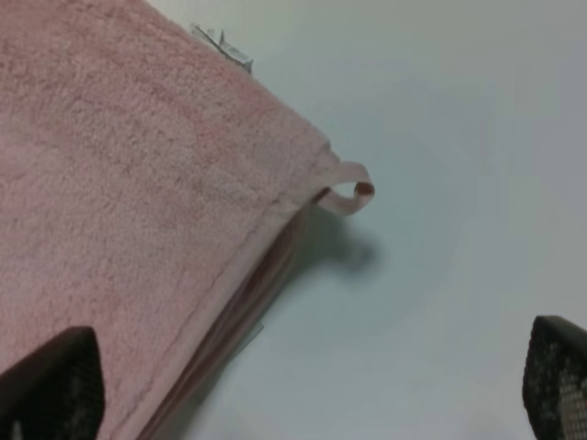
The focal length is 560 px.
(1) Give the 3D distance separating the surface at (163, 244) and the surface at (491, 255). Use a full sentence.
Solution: The Euclidean distance from the surface at (163, 244) to the surface at (491, 255) measures 14.0 cm.
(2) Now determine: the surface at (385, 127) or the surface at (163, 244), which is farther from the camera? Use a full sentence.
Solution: Between the surface at (385, 127) and the surface at (163, 244), the object deeper in the scene is the surface at (385, 127).
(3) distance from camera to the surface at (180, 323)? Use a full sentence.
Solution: The camera sees the surface at (180, 323) at a depth of 20.3 cm.
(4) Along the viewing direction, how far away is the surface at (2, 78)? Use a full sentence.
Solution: As far as I can tell, the surface at (2, 78) is 20.1 cm from the camera.
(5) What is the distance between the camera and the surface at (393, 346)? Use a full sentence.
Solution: The distance from the camera to the surface at (393, 346) is 23.5 cm.
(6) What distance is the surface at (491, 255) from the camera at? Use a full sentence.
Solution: The surface at (491, 255) sits 24.7 cm from the camera.
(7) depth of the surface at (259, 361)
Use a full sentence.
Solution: The depth at the surface at (259, 361) is 22.9 cm.
